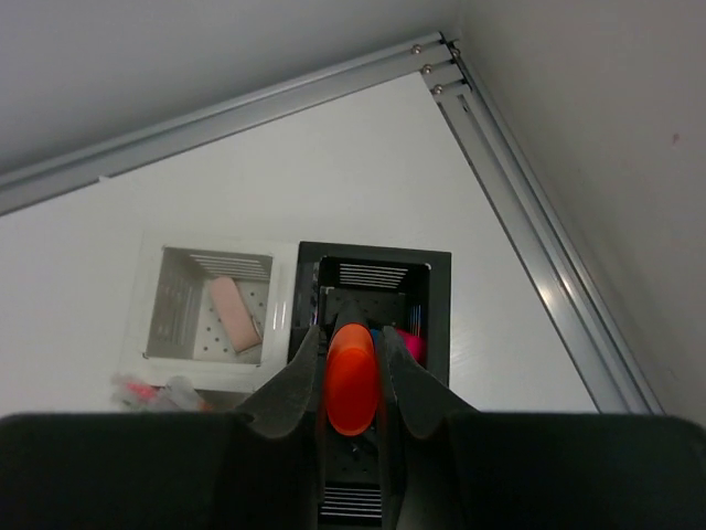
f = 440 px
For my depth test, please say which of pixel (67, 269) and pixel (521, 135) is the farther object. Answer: Pixel (521, 135) sits farther back.
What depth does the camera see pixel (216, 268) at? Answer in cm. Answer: I'd say 34.3 cm.
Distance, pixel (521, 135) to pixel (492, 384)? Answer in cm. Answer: Estimated: 28.5 cm.
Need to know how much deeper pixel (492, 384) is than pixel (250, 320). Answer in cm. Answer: Around 5.5 cm, I think.
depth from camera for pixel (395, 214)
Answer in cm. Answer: 44.5 cm from the camera.
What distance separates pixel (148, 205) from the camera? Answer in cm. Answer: Around 43.0 cm.
